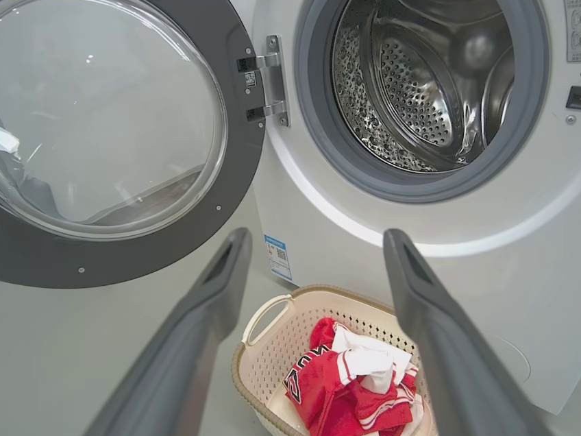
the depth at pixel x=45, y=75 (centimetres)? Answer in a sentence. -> I'd say 32.7 centimeters.
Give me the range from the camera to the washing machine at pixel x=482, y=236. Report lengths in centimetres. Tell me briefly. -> 41.0 centimeters from the camera.
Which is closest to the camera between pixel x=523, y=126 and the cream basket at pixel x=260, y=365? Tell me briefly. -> pixel x=523, y=126
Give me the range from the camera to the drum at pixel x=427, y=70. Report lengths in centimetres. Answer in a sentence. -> The drum at pixel x=427, y=70 sits about 67.1 centimeters away.
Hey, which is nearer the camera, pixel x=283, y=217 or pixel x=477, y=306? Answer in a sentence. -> Pixel x=477, y=306 sits closer.
